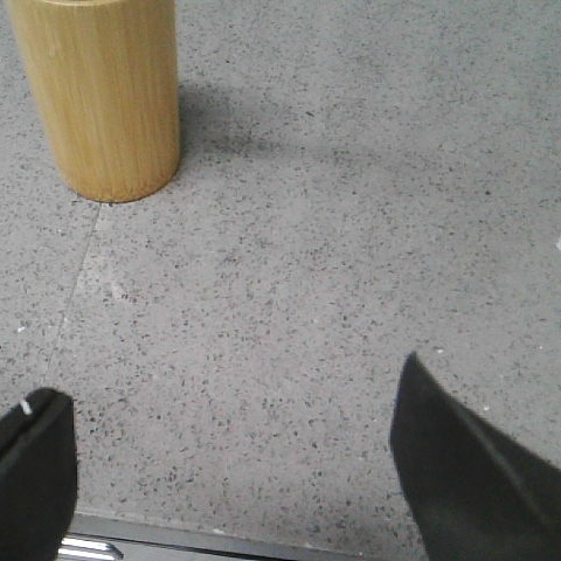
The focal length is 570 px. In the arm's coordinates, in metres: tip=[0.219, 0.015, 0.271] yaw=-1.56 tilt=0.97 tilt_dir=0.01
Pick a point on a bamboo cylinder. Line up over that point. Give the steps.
Bamboo cylinder: at (99, 57)
Spot straight below the gripper: (236, 558)
Gap right in the image: about -0.057 m
Gap up in the image: about 0.195 m
Image right, in the arm's axes = (cos(yaw), sin(yaw)) = (cos(-1.56), sin(-1.56)) = (0.011, -1.000)
Image up, in the arm's axes = (-sin(yaw), cos(yaw)) = (1.000, 0.011)
Move = gap right * image right + gap up * image up = -0.057 * (0.011, -1.000) + 0.195 * (1.000, 0.011) = (0.194, 0.059) m
Goal = tip + move = (0.219, 0.015) + (0.194, 0.059) = (0.413, 0.074) m
Length of the move = sqrt(0.194^2 + 0.059^2) = 0.203 m
Lined up before moving (within 0.02 m)? 0.203 >= 0.02, so no
